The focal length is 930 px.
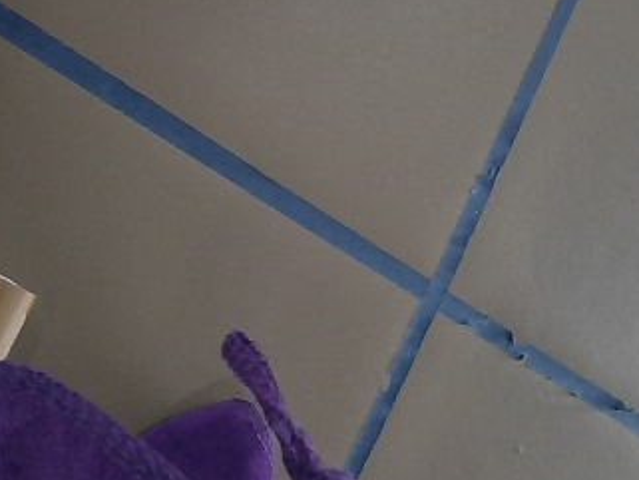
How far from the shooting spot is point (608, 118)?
45.7 centimetres

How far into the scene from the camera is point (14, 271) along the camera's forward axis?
327mm

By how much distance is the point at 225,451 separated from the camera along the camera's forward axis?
363 millimetres

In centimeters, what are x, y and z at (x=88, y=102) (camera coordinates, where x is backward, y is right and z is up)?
(-33.7, -8.4, 5.0)

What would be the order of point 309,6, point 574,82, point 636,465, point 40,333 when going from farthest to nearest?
1. point 636,465
2. point 574,82
3. point 309,6
4. point 40,333

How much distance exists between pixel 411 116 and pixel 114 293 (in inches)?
5.88

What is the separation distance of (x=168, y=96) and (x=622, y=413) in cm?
28.2

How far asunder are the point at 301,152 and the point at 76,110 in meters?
0.093

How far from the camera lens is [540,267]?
44.3cm

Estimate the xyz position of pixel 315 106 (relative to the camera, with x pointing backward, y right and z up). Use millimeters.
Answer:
(-381, -2, 54)

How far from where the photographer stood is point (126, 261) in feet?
1.137

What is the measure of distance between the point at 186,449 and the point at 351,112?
0.153m

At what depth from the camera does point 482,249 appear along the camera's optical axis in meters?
0.426

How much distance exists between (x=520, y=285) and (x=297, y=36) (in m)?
0.158

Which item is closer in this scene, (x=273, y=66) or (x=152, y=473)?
(x=152, y=473)

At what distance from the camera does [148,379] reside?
353 mm

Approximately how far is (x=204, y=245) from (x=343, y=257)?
0.207ft

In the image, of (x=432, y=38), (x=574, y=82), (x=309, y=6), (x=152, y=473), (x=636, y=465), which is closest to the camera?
(x=152, y=473)

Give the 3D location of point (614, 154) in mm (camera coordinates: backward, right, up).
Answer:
(-461, 144, 42)

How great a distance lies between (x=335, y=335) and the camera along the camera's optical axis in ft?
1.282

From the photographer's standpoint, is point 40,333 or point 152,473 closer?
point 152,473

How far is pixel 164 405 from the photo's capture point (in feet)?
1.168

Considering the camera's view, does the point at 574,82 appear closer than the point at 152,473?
No
